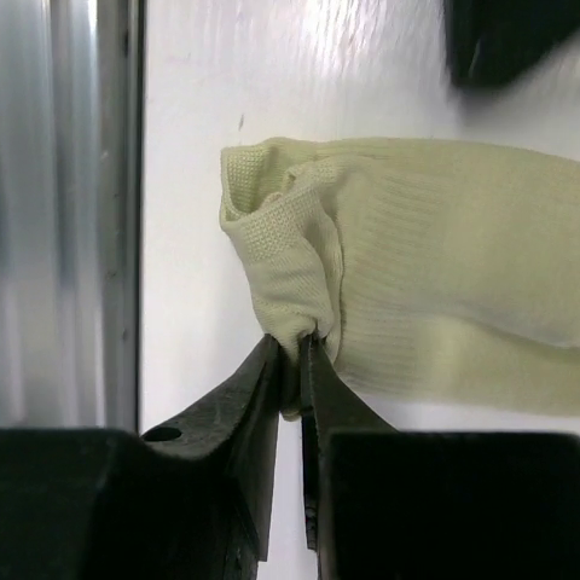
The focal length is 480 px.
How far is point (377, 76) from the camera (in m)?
0.13
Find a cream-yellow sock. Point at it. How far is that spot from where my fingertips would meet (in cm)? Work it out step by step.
Where the fingertips would meet: at (291, 346), depth ~ 14.9 cm
Cream-yellow sock: at (457, 290), depth ~ 12.8 cm
Forward = object depth - fingertip depth = 12.8 - 14.9 = -2.1 cm
Right of the fingertips ~ 4.6 cm
Down from the fingertips ~ -1.8 cm
Distance = sqrt(forward**2 + right**2 + down**2) = sqrt((-2.1)**2 + 4.6**2 + (-1.8)**2) = 5.4 cm
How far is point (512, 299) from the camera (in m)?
0.12
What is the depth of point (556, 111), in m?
0.12
